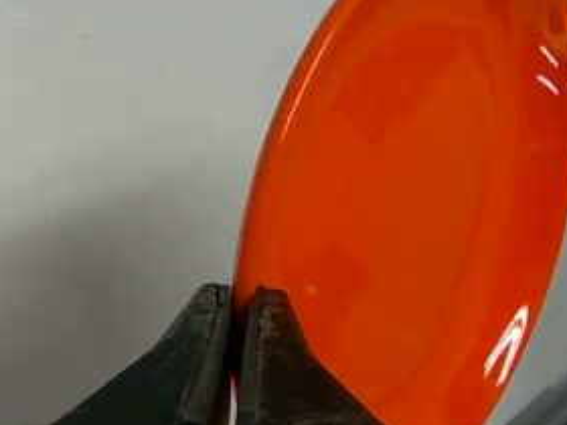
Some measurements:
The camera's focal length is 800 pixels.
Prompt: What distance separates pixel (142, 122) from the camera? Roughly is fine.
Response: Approximately 16 in

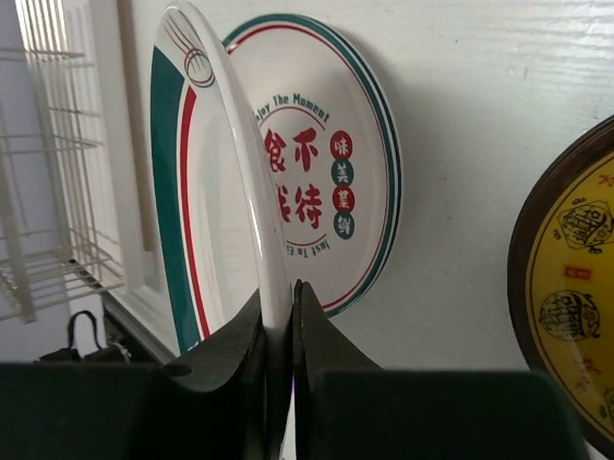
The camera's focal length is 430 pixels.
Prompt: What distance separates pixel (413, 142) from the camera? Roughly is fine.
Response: Approximately 9 in

